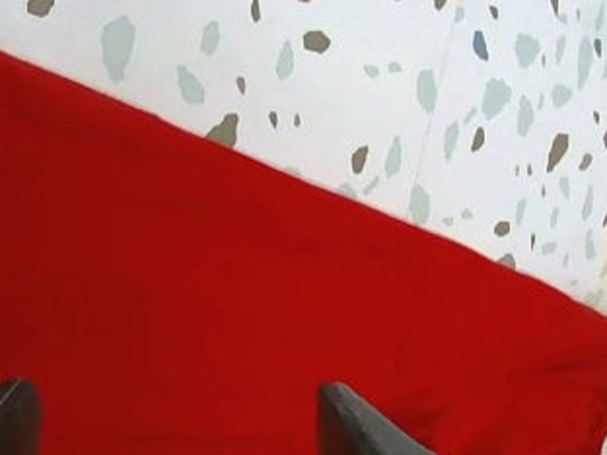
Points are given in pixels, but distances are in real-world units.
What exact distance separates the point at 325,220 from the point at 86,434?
4.85 inches

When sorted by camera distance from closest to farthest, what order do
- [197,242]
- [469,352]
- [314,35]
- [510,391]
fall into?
[197,242]
[314,35]
[469,352]
[510,391]

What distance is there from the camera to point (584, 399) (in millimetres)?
460

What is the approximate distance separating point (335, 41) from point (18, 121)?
13.3cm

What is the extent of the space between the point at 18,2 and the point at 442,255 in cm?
22.0

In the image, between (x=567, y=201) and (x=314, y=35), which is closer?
(x=314, y=35)

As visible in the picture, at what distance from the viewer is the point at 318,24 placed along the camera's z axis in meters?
0.291

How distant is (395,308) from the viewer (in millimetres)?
337

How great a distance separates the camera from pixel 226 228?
0.268 meters

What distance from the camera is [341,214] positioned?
12.13 inches

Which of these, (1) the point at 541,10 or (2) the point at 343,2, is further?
(1) the point at 541,10

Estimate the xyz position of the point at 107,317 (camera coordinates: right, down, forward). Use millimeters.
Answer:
(-63, 29, 239)

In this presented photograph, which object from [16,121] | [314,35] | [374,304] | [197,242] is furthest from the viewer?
[374,304]

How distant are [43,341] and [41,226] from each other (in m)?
0.035

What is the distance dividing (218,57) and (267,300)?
0.295 ft

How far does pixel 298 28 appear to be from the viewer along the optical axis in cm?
28.4

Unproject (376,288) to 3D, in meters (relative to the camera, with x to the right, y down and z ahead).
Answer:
(0.030, 0.026, 0.327)

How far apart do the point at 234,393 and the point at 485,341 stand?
0.533ft

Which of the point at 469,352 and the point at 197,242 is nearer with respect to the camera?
the point at 197,242

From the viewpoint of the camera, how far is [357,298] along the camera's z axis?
12.56 inches

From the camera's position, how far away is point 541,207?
16.59 inches

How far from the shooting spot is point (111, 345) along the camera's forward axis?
241mm

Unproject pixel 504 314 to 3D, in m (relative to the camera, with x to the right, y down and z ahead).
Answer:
(0.102, 0.045, 0.400)
